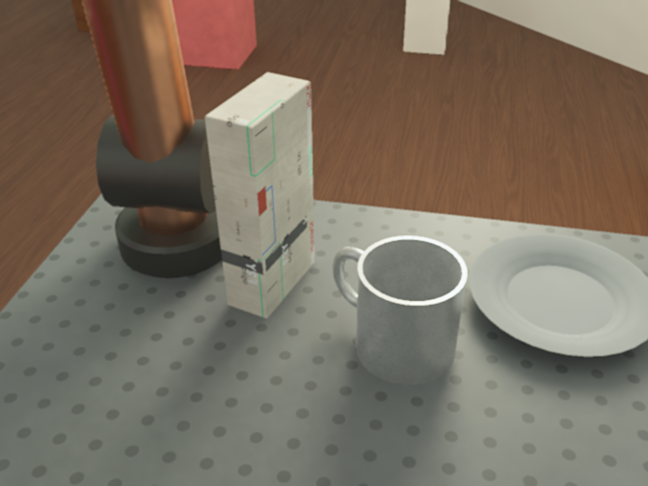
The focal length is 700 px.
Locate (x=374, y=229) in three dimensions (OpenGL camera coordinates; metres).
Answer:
(0.051, 0.014, -0.702)

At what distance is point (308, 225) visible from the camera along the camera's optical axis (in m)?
0.622

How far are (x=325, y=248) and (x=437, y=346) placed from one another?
0.632ft

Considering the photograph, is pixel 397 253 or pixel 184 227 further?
pixel 184 227

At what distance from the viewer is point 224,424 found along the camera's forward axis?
51.0 cm

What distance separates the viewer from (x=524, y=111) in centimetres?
272.3

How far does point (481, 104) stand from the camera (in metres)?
2.772

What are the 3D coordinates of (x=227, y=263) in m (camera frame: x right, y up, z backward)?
(-0.080, -0.017, -0.582)

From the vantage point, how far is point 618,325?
1.885ft

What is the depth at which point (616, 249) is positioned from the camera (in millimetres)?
671

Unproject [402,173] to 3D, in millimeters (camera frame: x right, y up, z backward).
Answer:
(265, 236, -2358)

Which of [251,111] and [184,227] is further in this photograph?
[184,227]

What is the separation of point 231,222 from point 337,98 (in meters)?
2.341

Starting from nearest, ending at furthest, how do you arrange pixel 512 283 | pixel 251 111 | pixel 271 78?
pixel 251 111
pixel 271 78
pixel 512 283

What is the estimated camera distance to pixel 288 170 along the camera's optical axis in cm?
55.8

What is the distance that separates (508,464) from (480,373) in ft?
0.274

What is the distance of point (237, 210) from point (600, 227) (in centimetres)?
180.0

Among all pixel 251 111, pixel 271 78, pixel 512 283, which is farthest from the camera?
pixel 512 283

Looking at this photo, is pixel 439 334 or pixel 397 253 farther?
pixel 397 253

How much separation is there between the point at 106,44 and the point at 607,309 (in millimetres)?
458

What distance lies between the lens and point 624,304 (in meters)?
0.596

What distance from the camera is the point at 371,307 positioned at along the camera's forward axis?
20.02 inches

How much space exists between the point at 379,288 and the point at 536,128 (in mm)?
2218
